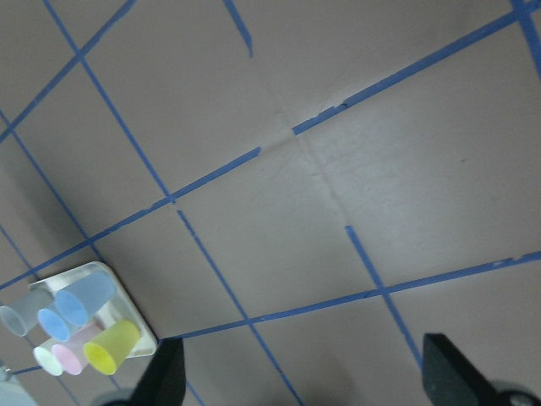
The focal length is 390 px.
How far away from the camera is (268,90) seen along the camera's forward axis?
47.0cm

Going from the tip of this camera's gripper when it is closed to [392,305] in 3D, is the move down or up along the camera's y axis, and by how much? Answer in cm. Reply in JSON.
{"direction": "down", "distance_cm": 7.9}

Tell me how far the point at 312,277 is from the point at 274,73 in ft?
0.93

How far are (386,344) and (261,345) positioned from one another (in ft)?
0.69

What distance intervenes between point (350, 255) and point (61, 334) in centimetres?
59.5

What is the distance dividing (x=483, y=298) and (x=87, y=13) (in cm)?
62.5

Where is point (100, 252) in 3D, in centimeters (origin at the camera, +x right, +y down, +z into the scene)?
(-32.2, 9.2, 73.5)

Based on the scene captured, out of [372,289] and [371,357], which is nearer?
[372,289]

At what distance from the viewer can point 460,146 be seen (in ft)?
1.35

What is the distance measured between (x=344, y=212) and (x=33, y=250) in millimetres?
688

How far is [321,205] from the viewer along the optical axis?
0.51 m

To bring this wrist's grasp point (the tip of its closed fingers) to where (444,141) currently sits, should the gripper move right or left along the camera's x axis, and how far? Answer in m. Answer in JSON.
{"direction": "right", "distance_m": 0.169}

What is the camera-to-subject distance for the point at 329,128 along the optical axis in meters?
0.46

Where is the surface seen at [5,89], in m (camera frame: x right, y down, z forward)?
(-0.447, -0.191, 0.655)

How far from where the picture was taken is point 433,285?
489 mm

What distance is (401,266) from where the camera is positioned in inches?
19.53

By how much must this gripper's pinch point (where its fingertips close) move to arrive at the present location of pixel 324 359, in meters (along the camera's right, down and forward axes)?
(0.069, 0.186, 0.455)

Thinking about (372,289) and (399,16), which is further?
(372,289)

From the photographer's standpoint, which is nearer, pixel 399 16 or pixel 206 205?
pixel 399 16

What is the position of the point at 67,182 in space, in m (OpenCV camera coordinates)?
(-0.360, -0.036, 0.689)

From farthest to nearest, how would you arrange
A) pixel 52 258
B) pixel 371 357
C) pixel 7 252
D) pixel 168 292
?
1. pixel 7 252
2. pixel 52 258
3. pixel 168 292
4. pixel 371 357

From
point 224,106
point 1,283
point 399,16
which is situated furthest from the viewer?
point 1,283

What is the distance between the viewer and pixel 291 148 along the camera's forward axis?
19.27 inches

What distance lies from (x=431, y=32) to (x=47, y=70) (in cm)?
54.5

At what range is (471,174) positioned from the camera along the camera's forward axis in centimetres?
41.7

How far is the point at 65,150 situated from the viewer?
657mm

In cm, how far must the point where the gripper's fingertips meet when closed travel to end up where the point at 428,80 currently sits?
33.2
